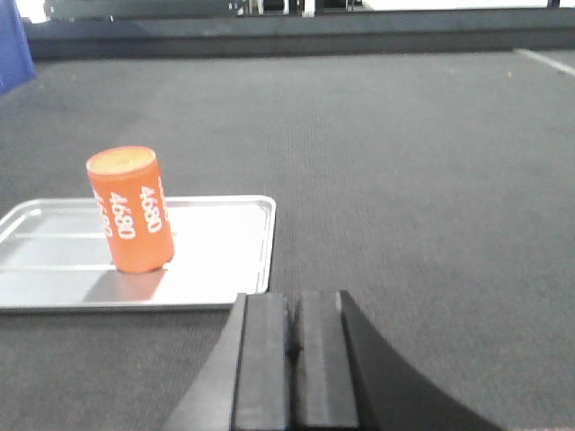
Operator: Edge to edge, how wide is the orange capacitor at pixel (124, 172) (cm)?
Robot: 4.4 centimeters
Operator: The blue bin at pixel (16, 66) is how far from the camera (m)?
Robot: Approximately 0.790 meters.
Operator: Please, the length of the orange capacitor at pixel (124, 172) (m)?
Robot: It measures roughly 0.093 meters.
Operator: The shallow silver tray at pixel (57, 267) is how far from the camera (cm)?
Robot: Close to 34.1 centimeters.
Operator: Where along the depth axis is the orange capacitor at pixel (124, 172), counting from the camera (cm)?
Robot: 30.3 centimeters or so.
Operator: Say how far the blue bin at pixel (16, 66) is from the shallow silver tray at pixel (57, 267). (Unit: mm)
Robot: roughly 612 millimeters
